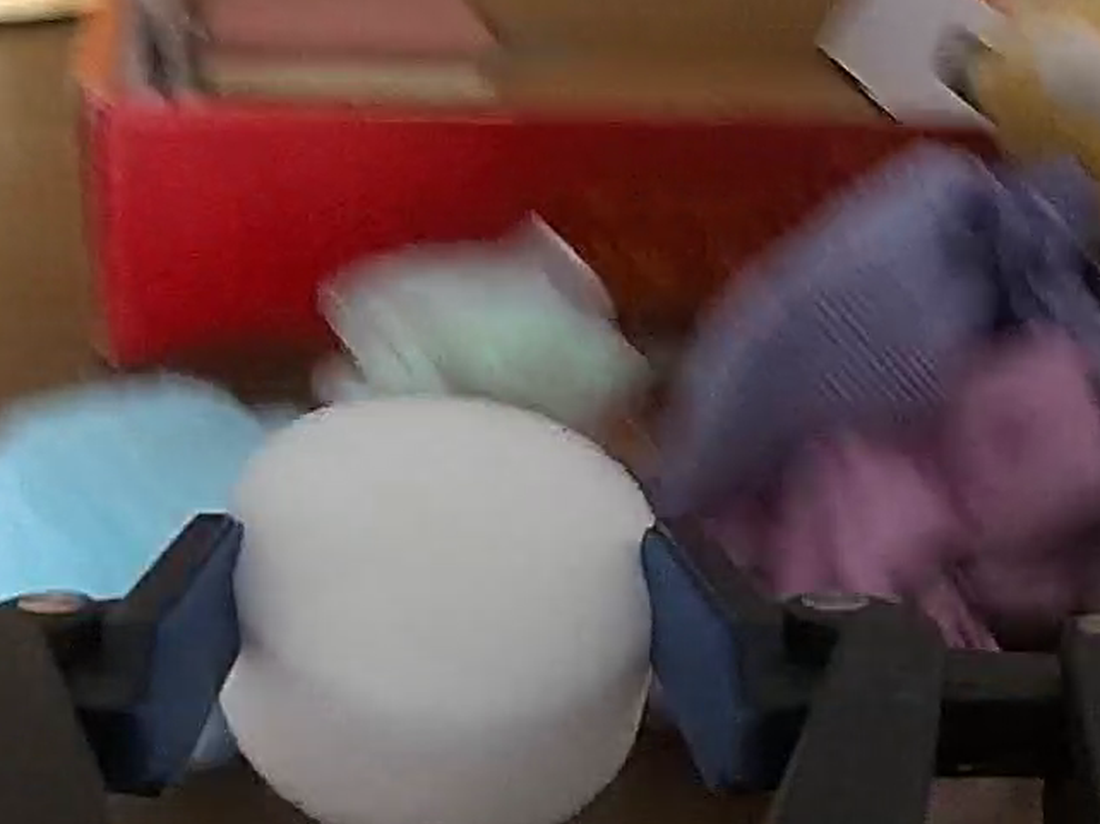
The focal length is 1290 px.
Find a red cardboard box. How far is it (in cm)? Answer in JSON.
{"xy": [288, 184], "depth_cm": 29.8}
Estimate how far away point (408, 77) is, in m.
0.454
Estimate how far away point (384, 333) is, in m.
0.250
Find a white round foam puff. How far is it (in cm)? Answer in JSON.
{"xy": [442, 593], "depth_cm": 12.4}
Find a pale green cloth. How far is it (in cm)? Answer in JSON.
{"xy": [477, 329], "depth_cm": 24.9}
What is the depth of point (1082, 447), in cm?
23.2
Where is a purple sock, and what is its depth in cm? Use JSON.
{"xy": [871, 319], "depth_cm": 21.5}
